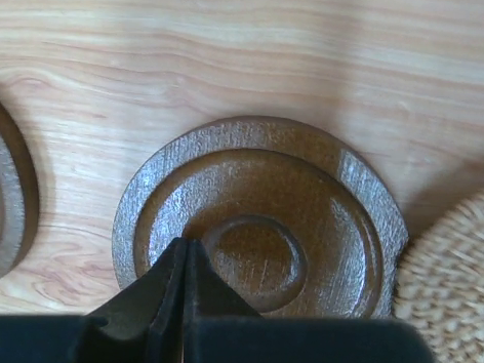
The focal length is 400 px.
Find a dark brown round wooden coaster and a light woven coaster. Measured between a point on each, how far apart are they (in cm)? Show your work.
Dark brown round wooden coaster: pixel (299, 225), depth ~ 13.9 cm
Light woven coaster: pixel (466, 289), depth ~ 13.5 cm
Offset in the image plane ~ 6.0 cm
Depth offset = 13.9 - 13.5 = 0.4 cm
Straight-line distance = sqrt(offset in the image plane**2 + depth offset**2) = sqrt(6.0**2 + 0.4**2) = 6.0 cm
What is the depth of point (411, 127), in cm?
12.7
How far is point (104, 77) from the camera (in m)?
0.146
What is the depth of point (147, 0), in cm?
13.4
